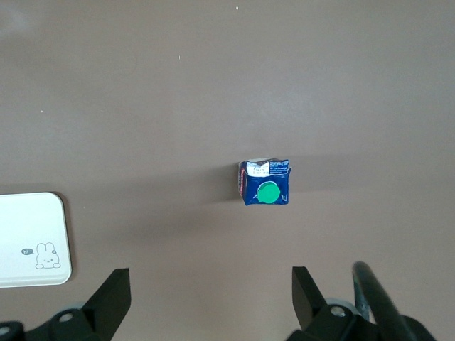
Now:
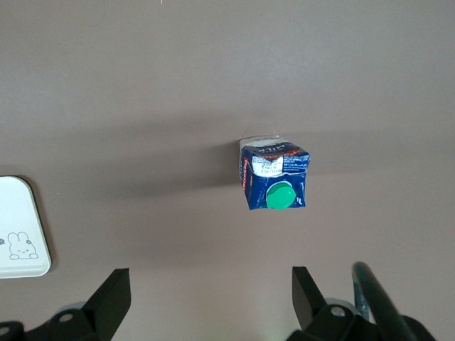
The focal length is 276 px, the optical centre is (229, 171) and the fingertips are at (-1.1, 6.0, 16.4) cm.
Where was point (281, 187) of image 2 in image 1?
[269, 185]
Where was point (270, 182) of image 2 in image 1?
[260, 181]
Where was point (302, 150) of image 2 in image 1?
[284, 160]
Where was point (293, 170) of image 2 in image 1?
[277, 172]
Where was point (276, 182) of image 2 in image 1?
[265, 181]
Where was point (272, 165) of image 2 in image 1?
[261, 168]
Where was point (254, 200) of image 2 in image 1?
[248, 196]
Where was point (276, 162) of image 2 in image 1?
[264, 166]
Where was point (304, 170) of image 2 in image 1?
[285, 172]
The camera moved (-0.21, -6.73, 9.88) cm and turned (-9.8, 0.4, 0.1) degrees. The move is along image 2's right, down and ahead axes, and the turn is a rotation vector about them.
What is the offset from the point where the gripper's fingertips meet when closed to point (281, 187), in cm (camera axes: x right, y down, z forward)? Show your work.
Match in image 1: (269, 185)
Lens distortion: small
With the camera's turn undone = (269, 185) rotated by (9.8, -0.4, -0.1) degrees = (267, 138)
Shift in y = 138 - 187 = -49 px
Pixels from centre = 138 - 171 = -33 px
Depth = (focal length * move down - pixels from centre * move ahead) / shift = (276 * (-6.73) - (-33) * 9.88) / (-49) = (-1857.48 - (-326.04)) / (-49) = -1531.44 / (-49) = 31.3 cm
Right of the camera = (x - centre x) * depth / focal length = (281 - 229) * 31.3 / 276 = 5.9 cm
Down from the camera = (y - centre y) * depth / focal length = (187 - 171) * 31.3 / 276 = 1.8 cm
Offset = (right, down, depth) - fingertips = (5.9, 1.8, 31.3) - (-1.1, 6.0, 16.4) = (7.0, -4.2, 14.9) cm
Between the fingers? no
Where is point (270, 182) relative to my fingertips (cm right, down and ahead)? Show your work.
Match in image 1: (260, 181)
Lens distortion: small
With the camera's turn undone = (260, 181) rotated by (9.8, -0.4, -0.1) degrees = (258, 134)
Shift in y = 134 - 182 = -48 px
Pixels from centre = 134 - 171 = -37 px
Depth = (focal length * move down - pixels from centre * move ahead) / shift = (276 * (-6.73) - (-37) * 9.88) / (-48) = (-1857.48 - (-365.56)) / (-48) = -1491.92 / (-48) = 31.1 cm
Right of the camera = (x - centre x) * depth / focal length = (270 - 229) * 31.1 / 276 = 4.6 cm
Down from the camera = (y - centre y) * depth / focal length = (182 - 171) * 31.1 / 276 = 1.2 cm
Offset = (right, down, depth) - fingertips = (4.6, 1.2, 31.1) - (-1.1, 6.0, 16.4) = (5.7, -4.8, 14.7) cm
Between the fingers? no
